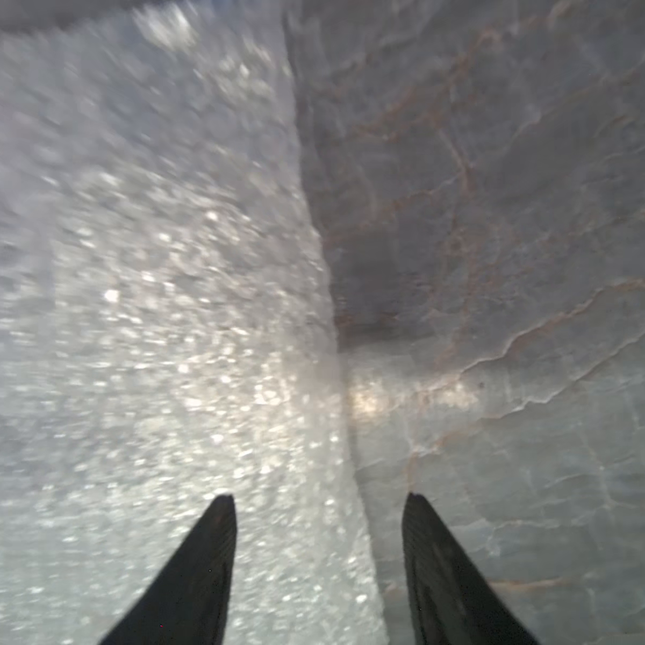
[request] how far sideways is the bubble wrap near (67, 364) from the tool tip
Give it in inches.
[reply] left 4.1
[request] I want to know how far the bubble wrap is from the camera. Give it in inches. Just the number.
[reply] 5.8
